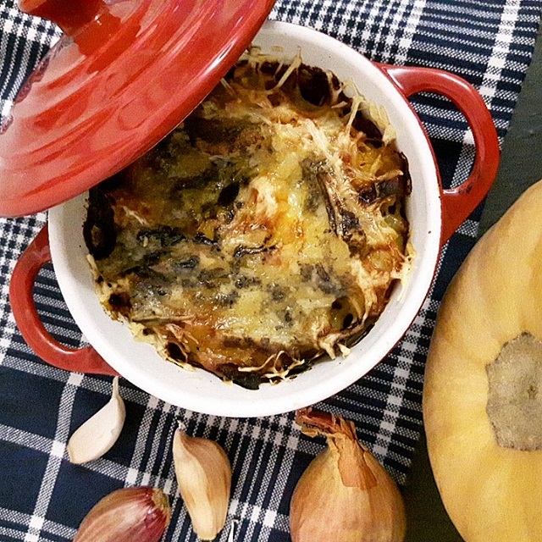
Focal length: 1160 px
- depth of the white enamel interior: 11.7 inches
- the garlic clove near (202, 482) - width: 0.6 inches
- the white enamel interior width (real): 3.8 inches
